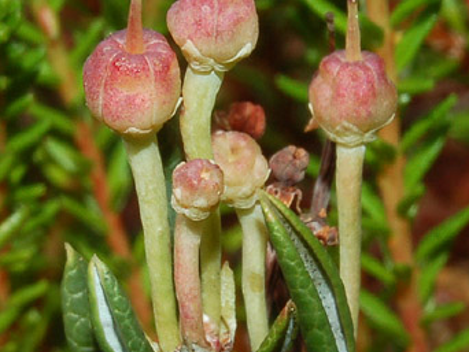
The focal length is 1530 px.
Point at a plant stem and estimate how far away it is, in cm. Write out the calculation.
Location: (202, 147)
Edge pixels: (196, 73), (215, 325)
Apparent size = sqrt((215 - 196)^2 + (325 - 73)^2) = 253 px
Physical size: about 1.3 cm
Distance from the camera = focal length * physical size / apparent size = 1530 * 1.3 / 253 = 7.9 cm
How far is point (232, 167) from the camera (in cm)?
8.2
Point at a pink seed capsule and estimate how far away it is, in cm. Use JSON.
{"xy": [214, 11], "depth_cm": 7.8}
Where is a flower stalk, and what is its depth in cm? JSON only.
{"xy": [157, 237], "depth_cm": 8.2}
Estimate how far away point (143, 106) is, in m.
0.08
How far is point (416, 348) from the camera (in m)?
0.12
